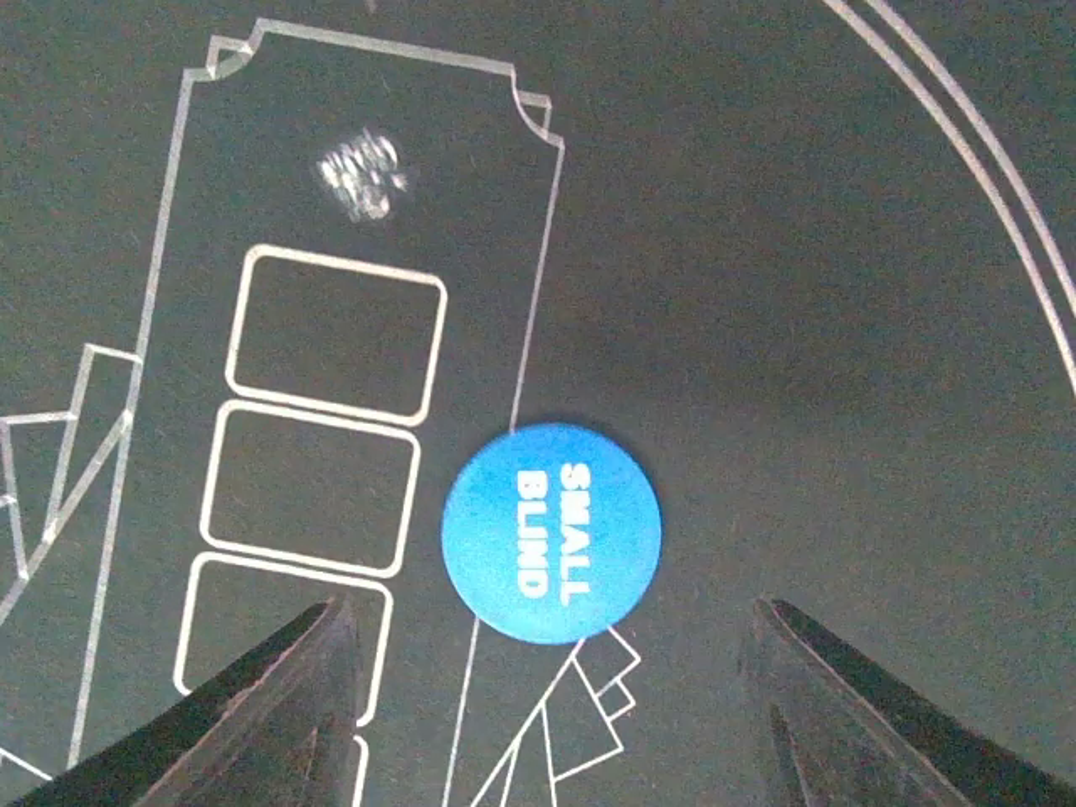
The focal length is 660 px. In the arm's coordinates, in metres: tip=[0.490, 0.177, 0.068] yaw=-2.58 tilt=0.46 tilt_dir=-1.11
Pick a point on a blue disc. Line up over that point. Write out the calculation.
Blue disc: pixel (550, 530)
Going straight down, the gripper lands at: (538, 557)
Gap right in the image ~ 0.003 m
Gap up in the image ~ 0.006 m
Image right, in the arm's axes = (cos(yaw), sin(yaw)) = (cos(-2.58), sin(-2.58)) = (-0.846, -0.533)
Image up, in the arm's axes = (-sin(yaw), cos(yaw)) = (0.533, -0.846)
Move = gap right * image right + gap up * image up = 0.003 * (-0.846, -0.533) + 0.006 * (0.533, -0.846) = (0.001, -0.007) m
Target = tip + move = (0.490, 0.177) + (0.001, -0.007) = (0.491, 0.170) m
Distance to move = sqrt(0.001**2 + (-0.007)**2) = 0.007 m
Already lined up (within 0.02 m)? 0.007 < 0.02, so yes
